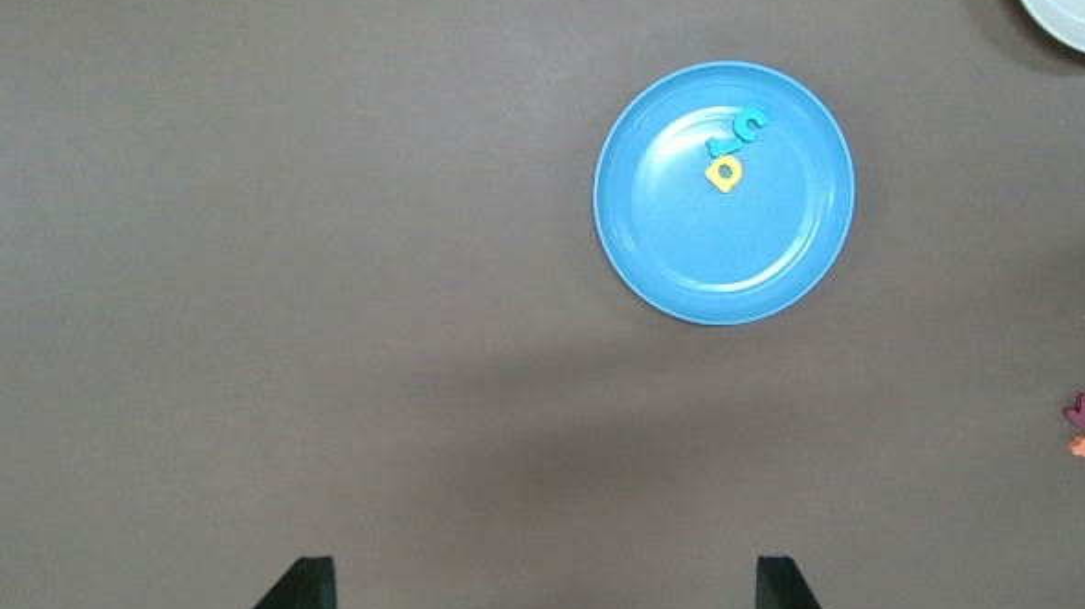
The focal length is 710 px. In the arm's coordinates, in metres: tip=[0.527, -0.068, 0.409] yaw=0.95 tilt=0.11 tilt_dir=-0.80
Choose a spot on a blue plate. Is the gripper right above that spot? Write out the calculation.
Blue plate: pixel (724, 175)
Going straight down, the gripper lands at: (590, 282)
Error right in the image ≈ 0.103 m
Error up in the image ≈ 0.082 m
Image right, in the arm's axes = (cos(yaw), sin(yaw)) = (cos(0.95), sin(0.95)) = (0.582, 0.813)
Image up, in the arm's axes = (-sin(yaw), cos(yaw)) = (-0.813, 0.582)
Move = error right · image right + error up · image up = 0.103 · (0.582, 0.813) + 0.082 · (-0.813, 0.582) = (-0.007, 0.131) m
New position = tip + move = (0.527, -0.068) + (-0.007, 0.131) = (0.520, 0.063) m
Length of the move = √((-0.007)² + 0.131²) = 0.131 m
Lined up (within 0.02 m)? 0.131 ≥ 0.02, so no
